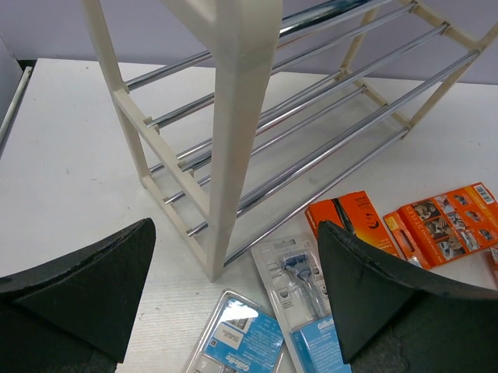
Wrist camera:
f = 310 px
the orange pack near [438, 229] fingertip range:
16.9 inches
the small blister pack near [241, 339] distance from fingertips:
10.3 inches
